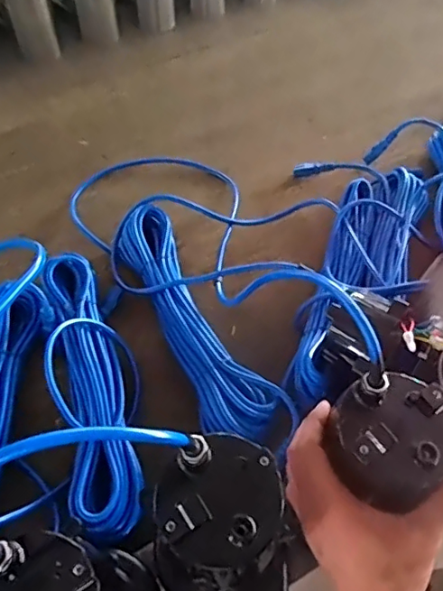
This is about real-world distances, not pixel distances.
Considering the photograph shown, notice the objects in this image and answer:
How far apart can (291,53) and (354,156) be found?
0.345 metres

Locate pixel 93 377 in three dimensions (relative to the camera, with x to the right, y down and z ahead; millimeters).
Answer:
(-143, 92, 605)

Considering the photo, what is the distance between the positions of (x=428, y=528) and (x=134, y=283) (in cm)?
47.9

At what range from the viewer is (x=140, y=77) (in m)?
0.959

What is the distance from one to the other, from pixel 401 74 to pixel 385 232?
521mm

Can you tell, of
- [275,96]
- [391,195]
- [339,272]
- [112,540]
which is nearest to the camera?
[112,540]

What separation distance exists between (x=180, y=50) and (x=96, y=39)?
0.571 ft

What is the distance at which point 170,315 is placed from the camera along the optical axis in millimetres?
651

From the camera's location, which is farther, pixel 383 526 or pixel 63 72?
pixel 63 72

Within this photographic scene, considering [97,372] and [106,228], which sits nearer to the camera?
[97,372]

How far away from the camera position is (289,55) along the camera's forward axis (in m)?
1.069

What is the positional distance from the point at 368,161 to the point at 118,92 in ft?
1.482

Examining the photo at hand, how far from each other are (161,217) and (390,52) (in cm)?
68.5

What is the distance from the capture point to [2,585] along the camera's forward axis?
12.77 inches

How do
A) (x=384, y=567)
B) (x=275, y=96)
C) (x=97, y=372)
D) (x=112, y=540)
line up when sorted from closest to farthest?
(x=384, y=567) → (x=112, y=540) → (x=97, y=372) → (x=275, y=96)

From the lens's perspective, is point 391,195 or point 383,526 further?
point 391,195

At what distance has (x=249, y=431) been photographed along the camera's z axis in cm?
57.5

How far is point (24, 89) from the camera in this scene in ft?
3.150

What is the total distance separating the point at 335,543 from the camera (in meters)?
0.374

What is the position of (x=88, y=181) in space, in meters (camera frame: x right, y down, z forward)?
(-0.196, -0.168, 0.791)

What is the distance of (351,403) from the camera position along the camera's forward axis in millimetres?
387

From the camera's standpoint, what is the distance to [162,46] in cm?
104.0

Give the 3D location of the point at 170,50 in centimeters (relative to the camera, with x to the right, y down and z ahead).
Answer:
(-9.8, -47.5, 102.8)
